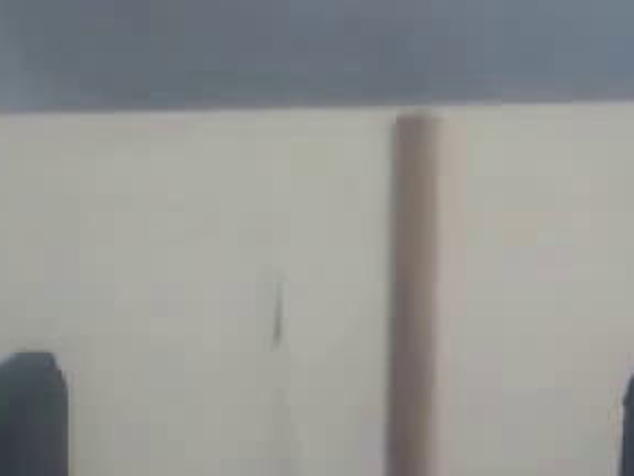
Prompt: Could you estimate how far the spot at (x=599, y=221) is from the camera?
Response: approximately 372 mm

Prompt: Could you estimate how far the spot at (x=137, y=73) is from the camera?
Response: approximately 464 mm

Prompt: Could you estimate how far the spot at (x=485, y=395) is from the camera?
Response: approximately 328 mm

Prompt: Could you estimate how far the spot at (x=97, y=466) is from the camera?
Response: approximately 299 mm

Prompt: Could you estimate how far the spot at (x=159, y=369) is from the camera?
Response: approximately 316 mm

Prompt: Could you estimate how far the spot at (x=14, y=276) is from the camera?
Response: approximately 322 mm

